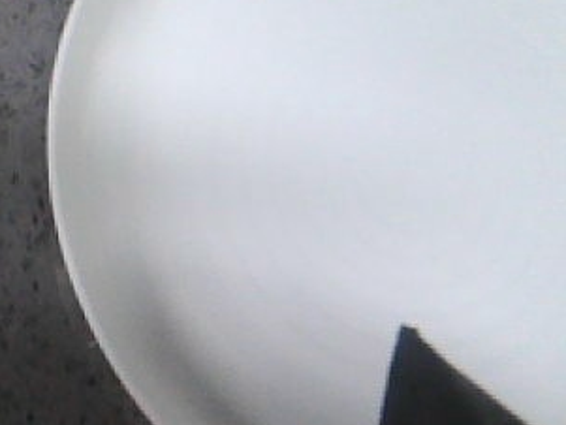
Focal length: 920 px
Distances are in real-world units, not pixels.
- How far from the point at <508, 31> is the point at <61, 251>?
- 13.7 cm
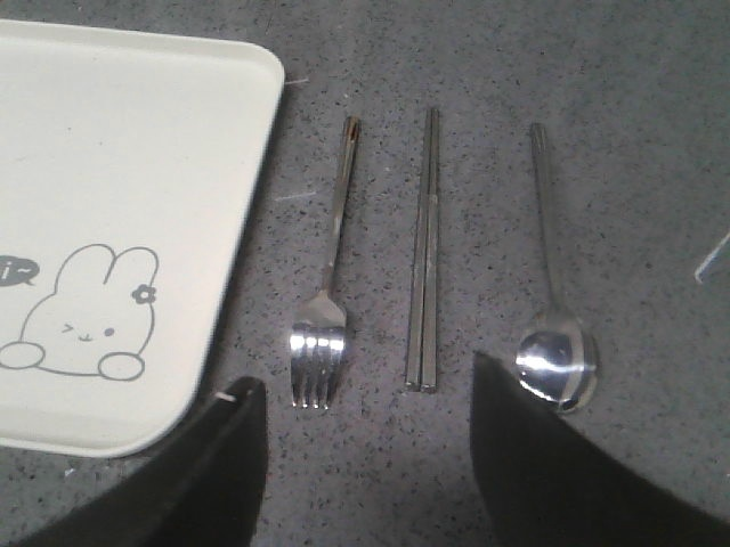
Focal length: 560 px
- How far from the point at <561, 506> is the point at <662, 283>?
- 25.6 cm
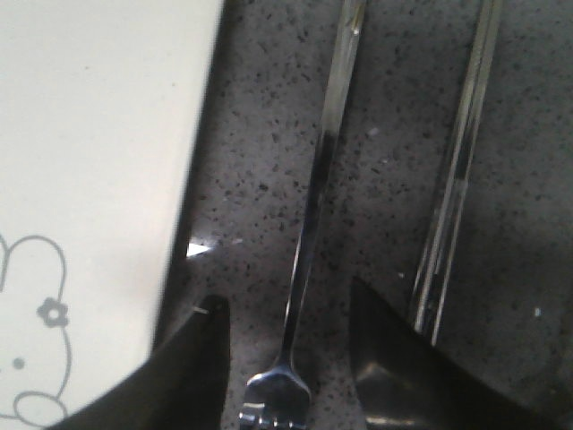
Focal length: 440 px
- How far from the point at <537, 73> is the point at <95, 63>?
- 16.3 cm
